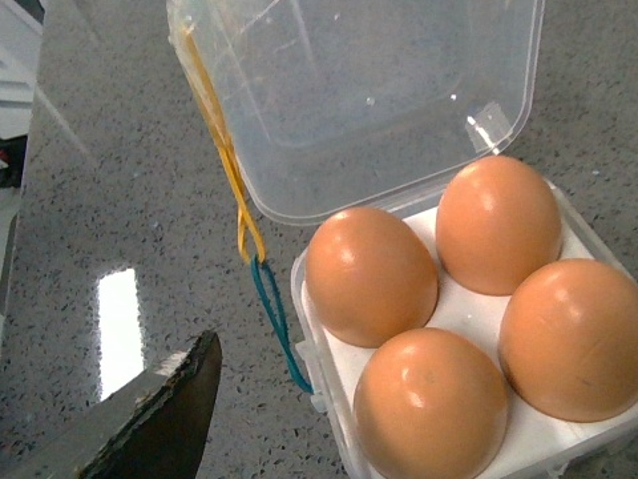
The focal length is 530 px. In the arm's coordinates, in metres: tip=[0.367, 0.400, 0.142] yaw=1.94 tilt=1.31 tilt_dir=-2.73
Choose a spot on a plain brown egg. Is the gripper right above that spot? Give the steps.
Plain brown egg: pixel (429, 406)
Going straight down, the gripper lands at: (438, 440)
Gap right in the picture ≈ -0.002 m
Gap up in the picture ≈ 0.007 m
Picture right, in the arm's axes = (cos(yaw), sin(yaw)) = (cos(1.94), sin(1.94)) = (-0.361, 0.933)
Picture up, in the arm's axes = (-sin(yaw), cos(yaw)) = (-0.933, -0.361)
Move = gap right × picture right + gap up × picture up = -0.002 × (-0.361, 0.933) + 0.007 × (-0.933, -0.361) = (-0.006, -0.004) m
New position = tip + move = (0.367, 0.400) + (-0.006, -0.004) = (0.361, 0.396) m
Distance to move = √((-0.006)² + (-0.004)²) = 0.007 m
Lined up (within 0.02 m)? 0.007 < 0.02, so yes
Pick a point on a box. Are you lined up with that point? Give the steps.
Box: pixel (582, 446)
Going straight down, the gripper lands at: (438, 440)
Gap right in the picture ≈ 0.038 m
Gap up in the picture ≈ 0.005 m
Picture right, in the arm's axes = (cos(yaw), sin(yaw)) = (cos(1.94), sin(1.94)) = (-0.361, 0.933)
Picture up, in the arm's axes = (-sin(yaw), cos(yaw)) = (-0.933, -0.361)
Move = gap right × picture right + gap up × picture up = 0.038 × (-0.361, 0.933) + 0.005 × (-0.933, -0.361) = (-0.018, 0.034) m
New position = tip + move = (0.367, 0.400) + (-0.018, 0.034) = (0.349, 0.434) m
Distance to move = √((-0.018)² + 0.034²) = 0.038 m
Lined up (within 0.02 m)? 0.038 ≥ 0.02, so no
